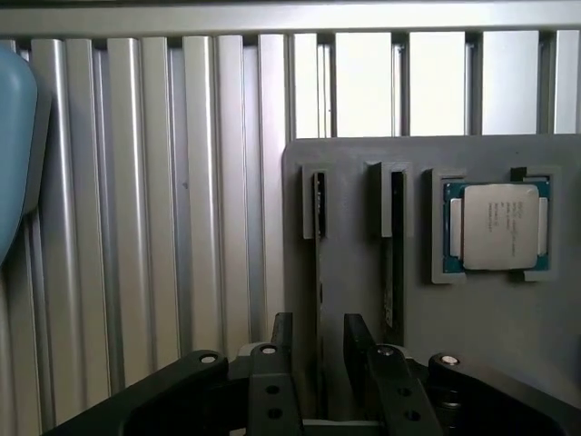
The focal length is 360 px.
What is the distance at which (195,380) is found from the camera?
0.297ft

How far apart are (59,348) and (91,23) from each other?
181 mm

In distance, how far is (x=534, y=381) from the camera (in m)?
0.20

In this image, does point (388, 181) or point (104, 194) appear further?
point (104, 194)

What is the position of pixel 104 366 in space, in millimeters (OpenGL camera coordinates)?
(-105, -82, -200)

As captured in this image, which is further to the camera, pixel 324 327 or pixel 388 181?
pixel 324 327

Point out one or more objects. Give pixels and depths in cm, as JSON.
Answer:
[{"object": "ram", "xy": [318, 213], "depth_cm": 16.8}]

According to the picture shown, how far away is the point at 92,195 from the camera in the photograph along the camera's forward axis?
0.646 feet

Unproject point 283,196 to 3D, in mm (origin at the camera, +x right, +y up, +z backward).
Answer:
(-3, 14, -194)

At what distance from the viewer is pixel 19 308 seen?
19.9cm

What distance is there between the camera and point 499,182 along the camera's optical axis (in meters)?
0.19

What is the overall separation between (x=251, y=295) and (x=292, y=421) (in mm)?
129

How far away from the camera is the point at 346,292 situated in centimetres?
19.1

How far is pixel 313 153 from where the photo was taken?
18.9 cm

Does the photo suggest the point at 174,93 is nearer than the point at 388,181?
No

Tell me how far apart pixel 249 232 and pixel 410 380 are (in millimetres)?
127

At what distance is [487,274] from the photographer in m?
0.19

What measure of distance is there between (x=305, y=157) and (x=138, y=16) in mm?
119
